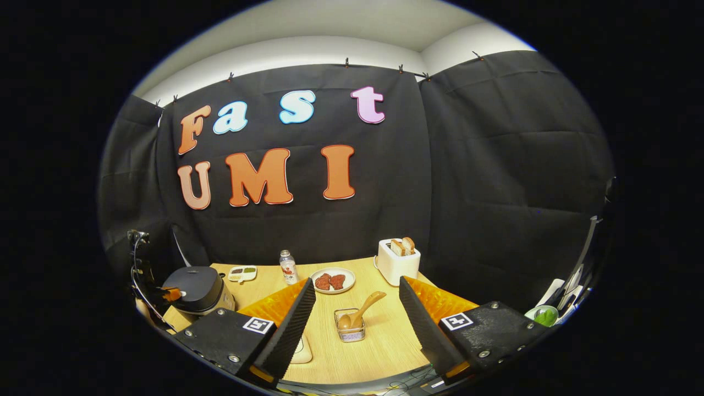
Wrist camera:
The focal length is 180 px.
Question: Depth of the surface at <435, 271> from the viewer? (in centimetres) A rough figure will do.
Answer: roughly 90 centimetres

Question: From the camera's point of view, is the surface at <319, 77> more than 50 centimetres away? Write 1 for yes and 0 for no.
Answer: 1

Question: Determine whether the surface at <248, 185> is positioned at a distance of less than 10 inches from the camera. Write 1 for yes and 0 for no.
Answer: 0

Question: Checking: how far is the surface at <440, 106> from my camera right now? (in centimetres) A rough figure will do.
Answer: roughly 81 centimetres

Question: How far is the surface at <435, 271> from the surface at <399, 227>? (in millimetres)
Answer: roughly 398 millimetres

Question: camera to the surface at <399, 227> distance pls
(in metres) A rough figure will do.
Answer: roughly 0.93 metres

